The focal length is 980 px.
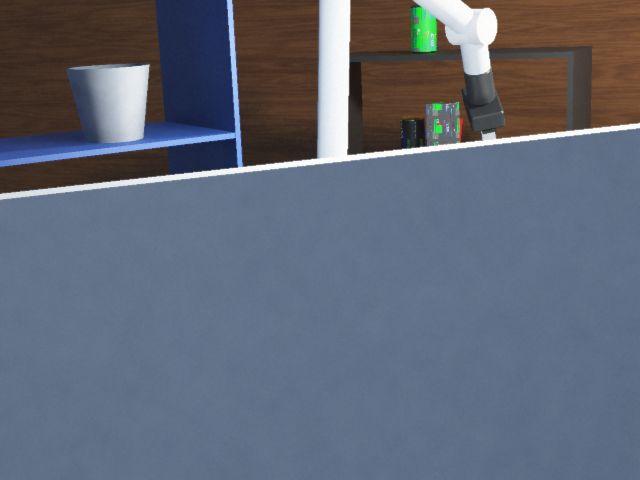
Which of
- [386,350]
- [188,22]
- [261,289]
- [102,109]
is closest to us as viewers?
[261,289]

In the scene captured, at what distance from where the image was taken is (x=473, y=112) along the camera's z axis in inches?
59.16

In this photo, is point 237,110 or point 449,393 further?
point 237,110

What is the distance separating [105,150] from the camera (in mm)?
967

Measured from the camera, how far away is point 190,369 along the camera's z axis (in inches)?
25.34

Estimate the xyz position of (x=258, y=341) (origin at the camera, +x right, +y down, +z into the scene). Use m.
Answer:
(-0.042, 0.069, 0.660)

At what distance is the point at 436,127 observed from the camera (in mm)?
2563

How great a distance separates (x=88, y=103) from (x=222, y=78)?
14.6cm

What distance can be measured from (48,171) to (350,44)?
1.531 meters

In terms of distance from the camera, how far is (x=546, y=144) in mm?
724

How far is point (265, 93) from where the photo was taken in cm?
372.5

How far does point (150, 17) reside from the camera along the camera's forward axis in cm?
385.9

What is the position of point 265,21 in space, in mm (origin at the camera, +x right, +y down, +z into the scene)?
(-204, -818, 3656)

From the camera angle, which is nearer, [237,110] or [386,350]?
[386,350]

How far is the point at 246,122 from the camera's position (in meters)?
3.787

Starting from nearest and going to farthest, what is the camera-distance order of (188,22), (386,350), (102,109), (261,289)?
(261,289) → (386,350) → (102,109) → (188,22)

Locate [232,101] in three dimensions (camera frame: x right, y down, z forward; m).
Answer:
(-0.093, -0.147, 1.037)

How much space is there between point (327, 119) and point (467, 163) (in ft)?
1.976

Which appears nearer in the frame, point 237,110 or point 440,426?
point 440,426

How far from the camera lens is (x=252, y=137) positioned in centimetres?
379.2

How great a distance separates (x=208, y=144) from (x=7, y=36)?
133.42 inches

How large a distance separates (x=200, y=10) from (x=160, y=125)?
0.151 m

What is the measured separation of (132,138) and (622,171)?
50.2 centimetres
